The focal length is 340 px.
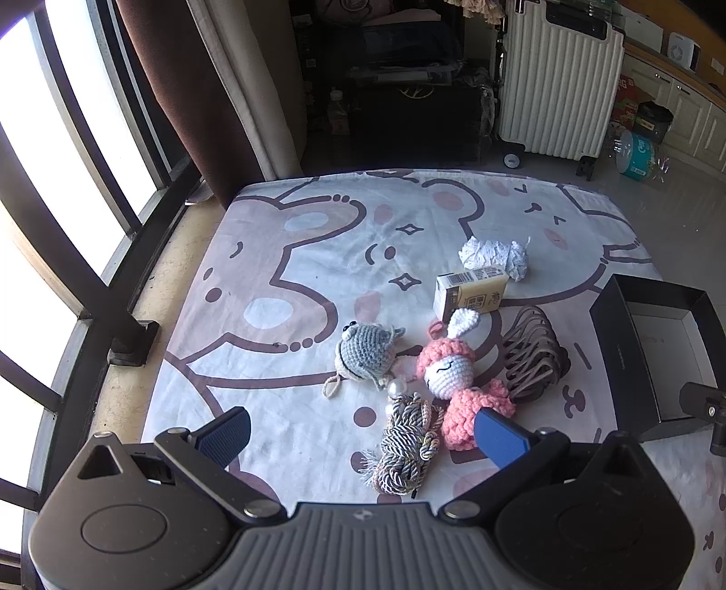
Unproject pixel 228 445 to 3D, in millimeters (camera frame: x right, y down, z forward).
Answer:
(-48, 41, 111)

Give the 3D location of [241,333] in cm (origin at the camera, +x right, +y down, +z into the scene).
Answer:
(-14.3, 0.3, 38.4)

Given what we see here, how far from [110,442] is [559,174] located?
1137 mm

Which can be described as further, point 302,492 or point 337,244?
point 337,244

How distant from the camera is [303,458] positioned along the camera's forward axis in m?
0.30

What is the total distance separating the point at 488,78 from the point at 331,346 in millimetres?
916

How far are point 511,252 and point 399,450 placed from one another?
10.08 inches

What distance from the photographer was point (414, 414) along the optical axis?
0.922ft

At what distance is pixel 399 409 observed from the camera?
0.28 metres

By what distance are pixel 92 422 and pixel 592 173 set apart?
143.5cm

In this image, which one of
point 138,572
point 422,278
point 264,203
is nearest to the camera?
point 138,572

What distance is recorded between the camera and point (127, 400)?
405 mm

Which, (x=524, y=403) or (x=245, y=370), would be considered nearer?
(x=524, y=403)

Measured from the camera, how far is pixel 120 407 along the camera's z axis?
1.308 feet

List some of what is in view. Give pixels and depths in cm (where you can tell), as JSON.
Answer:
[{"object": "crumpled white wad", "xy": [497, 256], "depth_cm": 36.2}, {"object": "pink crochet doll", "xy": [453, 376], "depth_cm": 28.1}, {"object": "tan small carton", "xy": [469, 290], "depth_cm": 32.6}, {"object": "grey crochet toy", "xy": [365, 351], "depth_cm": 29.8}, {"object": "brown coiled hair tie", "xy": [533, 356]}, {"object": "black open box", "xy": [624, 358], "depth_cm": 27.3}]

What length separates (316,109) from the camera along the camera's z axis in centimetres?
81.8

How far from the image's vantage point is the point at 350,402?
1.060ft

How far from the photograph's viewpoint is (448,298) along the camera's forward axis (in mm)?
330
